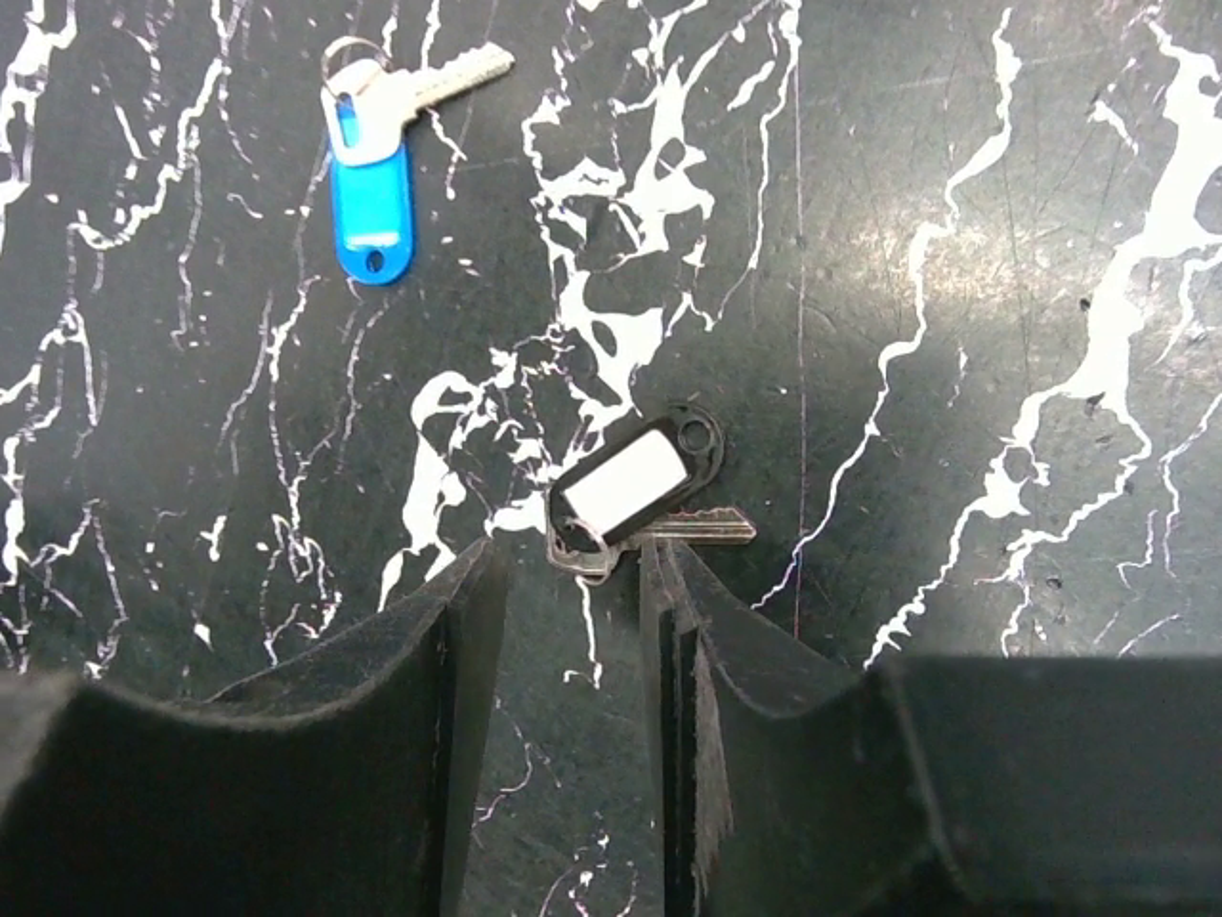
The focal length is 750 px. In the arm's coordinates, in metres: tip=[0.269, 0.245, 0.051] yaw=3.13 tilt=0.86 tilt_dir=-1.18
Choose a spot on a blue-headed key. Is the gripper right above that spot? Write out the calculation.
Blue-headed key: pixel (371, 100)
Going straight down, the gripper lands at: (630, 522)
Error right in the picture ~ -0.071 m
Error up in the picture ~ 0.105 m
Picture right, in the arm's axes = (cos(yaw), sin(yaw)) = (cos(3.13), sin(3.13)) = (-1.000, 0.012)
Picture up, in the arm's axes = (-sin(yaw), cos(yaw)) = (-0.012, -1.000)
Move = error right * picture right + error up * picture up = -0.071 * (-1.000, 0.012) + 0.105 * (-0.012, -1.000) = (0.070, -0.106) m
New position = tip + move = (0.269, 0.245) + (0.070, -0.106) = (0.339, 0.139) m
Length of the move = sqrt(0.070**2 + (-0.106)**2) = 0.127 m
Lined up (within 0.02 m)? 0.127 >= 0.02, so no
